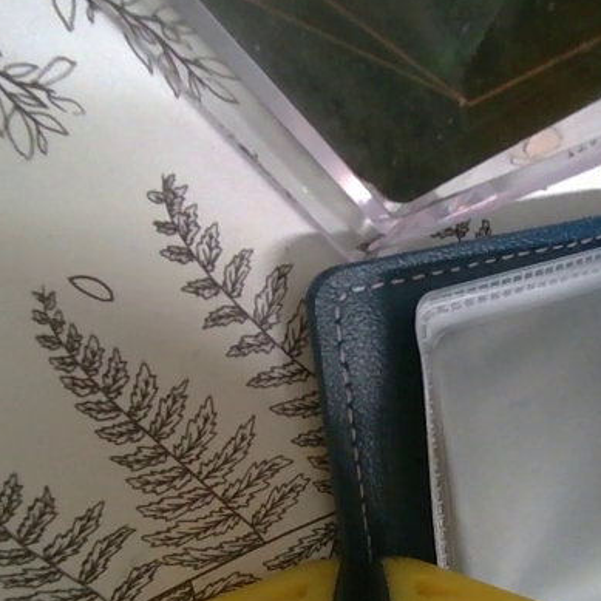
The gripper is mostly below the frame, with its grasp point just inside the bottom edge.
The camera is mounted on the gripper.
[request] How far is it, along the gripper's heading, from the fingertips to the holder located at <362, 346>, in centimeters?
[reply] 0.6 cm
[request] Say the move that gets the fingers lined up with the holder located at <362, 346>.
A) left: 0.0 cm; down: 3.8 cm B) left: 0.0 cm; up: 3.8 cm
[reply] B
